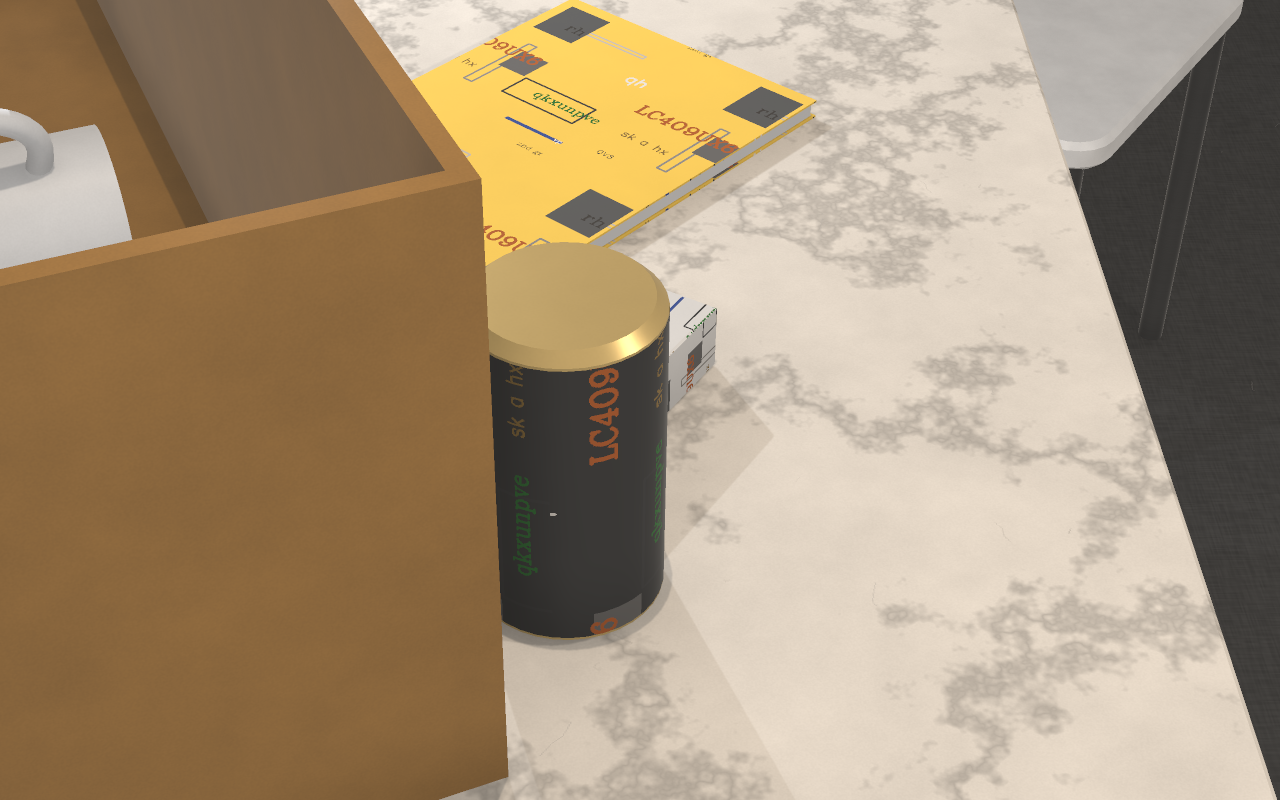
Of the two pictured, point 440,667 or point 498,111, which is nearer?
point 440,667

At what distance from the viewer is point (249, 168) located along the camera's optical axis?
747 millimetres

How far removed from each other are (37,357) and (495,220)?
0.404m

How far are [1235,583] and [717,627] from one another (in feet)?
4.955

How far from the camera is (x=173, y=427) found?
0.500 meters

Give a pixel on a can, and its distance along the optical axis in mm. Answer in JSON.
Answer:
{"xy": [578, 436], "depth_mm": 619}

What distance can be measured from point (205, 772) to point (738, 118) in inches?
18.12

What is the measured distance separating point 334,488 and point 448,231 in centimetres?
8.0

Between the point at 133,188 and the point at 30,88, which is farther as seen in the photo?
the point at 30,88

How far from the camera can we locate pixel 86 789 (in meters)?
0.559

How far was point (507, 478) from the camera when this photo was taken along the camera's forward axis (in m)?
0.636

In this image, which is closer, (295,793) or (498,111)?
(295,793)

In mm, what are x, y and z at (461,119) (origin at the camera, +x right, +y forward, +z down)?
(-82, 928, -129)

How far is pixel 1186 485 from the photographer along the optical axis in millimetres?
2192

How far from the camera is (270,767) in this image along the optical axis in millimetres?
585

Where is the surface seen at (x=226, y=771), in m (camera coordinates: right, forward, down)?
(-0.119, 0.578, 0.107)

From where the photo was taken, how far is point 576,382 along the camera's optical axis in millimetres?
606

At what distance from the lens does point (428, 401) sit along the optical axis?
52.9cm
